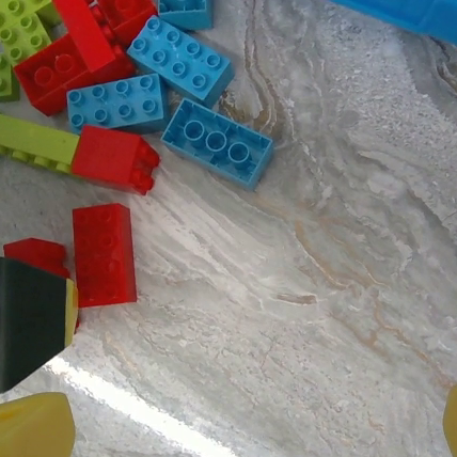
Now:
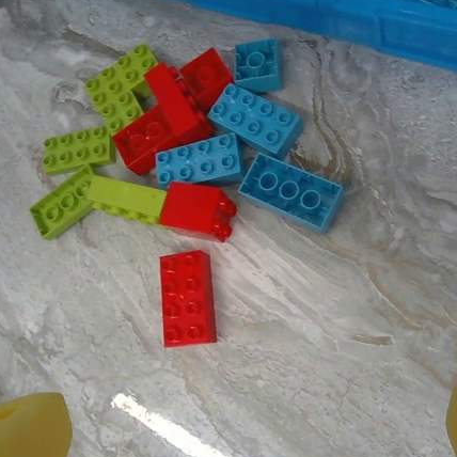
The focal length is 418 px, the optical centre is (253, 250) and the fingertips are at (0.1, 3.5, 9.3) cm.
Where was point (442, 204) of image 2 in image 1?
[371, 163]
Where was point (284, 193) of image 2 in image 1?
[211, 145]
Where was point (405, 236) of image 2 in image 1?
[333, 195]
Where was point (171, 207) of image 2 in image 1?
[85, 154]
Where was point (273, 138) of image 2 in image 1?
[201, 82]
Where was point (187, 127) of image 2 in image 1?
[103, 63]
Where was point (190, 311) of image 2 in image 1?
[107, 269]
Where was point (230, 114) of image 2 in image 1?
[152, 52]
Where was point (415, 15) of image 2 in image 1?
out of view
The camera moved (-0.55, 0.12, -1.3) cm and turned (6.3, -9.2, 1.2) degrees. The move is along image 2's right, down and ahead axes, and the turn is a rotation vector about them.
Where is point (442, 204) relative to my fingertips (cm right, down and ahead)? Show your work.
Same point in image 1: (371, 163)
Lens distortion: small
Corrected for the turn = (371, 163) rotated by (-6.3, 9.2, -1.2) degrees = (443, 203)
Disparity in x = 443 − 442 = 1 px, too small to triangulate
Depth ≈ 27.2 cm
Right of the camera = (x − centre x) × depth ÷ focal length = (442 − 253) × 27.2 ÷ 418 = 12.3 cm
Down from the camera = (y − centre y) × depth ÷ focal length = (204 − 250) × 27.2 ÷ 418 = -3.0 cm
From the fingertips = (right, down, depth) − fingertips = (12.3, -3.0, 27.2) − (0.1, 3.5, 9.3) = (12.2, -6.5, 17.9) cm
Between the fingers? no
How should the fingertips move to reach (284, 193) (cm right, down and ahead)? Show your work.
Same point in image 1: (211, 145)
Lens distortion: small
Corrected for the turn = (211, 145) rotated by (-6.3, 9.2, -1.2) degrees = (277, 193)
Disparity in x = 277 − 284 = -7 px, too small to triangulate
Depth ≈ 28.4 cm
Right of the camera = (x − centre x) × depth ÷ focal length = (284 − 253) × 28.4 ÷ 418 = 2.1 cm
Down from the camera = (y − centre y) × depth ÷ focal length = (193 − 250) × 28.4 ÷ 418 = -3.9 cm
From the fingertips = (right, down, depth) − fingertips = (2.1, -3.9, 28.4) − (0.1, 3.5, 9.3) = (2.0, -7.4, 19.1) cm
Between the fingers? no
